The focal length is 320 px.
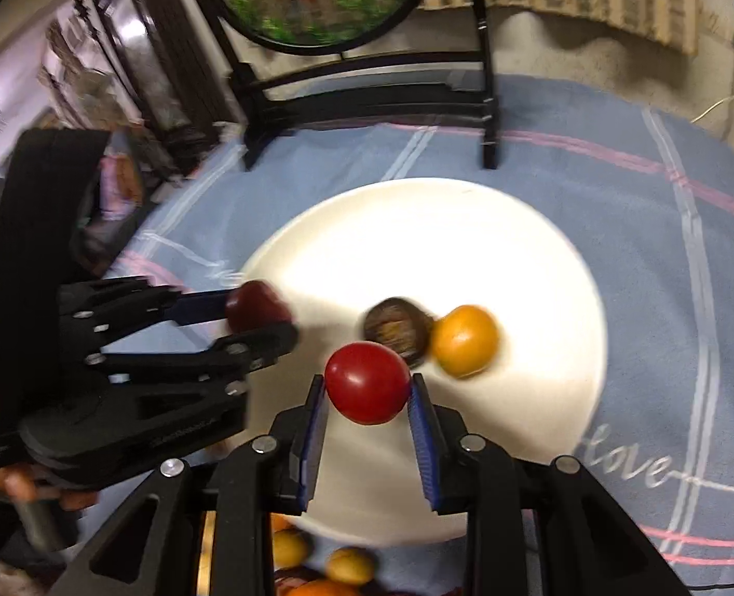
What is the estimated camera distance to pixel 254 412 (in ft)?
0.64

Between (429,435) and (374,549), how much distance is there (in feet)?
0.40

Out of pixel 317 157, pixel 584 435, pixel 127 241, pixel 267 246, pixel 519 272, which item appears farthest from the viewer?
pixel 127 241

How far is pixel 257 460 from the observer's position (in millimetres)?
67

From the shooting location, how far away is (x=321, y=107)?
382mm

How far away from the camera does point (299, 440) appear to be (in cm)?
7.7

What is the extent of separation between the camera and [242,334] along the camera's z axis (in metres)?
0.14

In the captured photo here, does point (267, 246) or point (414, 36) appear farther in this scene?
point (414, 36)

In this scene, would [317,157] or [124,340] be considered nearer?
[124,340]

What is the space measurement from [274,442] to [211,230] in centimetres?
34.6

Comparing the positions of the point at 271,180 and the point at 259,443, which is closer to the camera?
the point at 259,443

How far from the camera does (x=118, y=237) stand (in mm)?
1442

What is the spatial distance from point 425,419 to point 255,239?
275 mm

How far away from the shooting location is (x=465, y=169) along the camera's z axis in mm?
297

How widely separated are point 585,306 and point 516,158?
197 millimetres

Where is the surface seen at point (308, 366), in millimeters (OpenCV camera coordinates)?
(-41, 47, 214)

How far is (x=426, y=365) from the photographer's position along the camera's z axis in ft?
0.63

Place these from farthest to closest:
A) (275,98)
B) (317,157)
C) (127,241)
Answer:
(127,241) > (275,98) > (317,157)

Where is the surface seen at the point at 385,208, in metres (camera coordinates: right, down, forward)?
(0.015, -0.074, 0.256)

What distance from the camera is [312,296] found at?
0.24 metres

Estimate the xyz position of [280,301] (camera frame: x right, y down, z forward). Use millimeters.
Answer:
(-49, 2, 177)

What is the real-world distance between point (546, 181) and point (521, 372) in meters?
0.19

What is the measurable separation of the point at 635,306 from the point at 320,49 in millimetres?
414
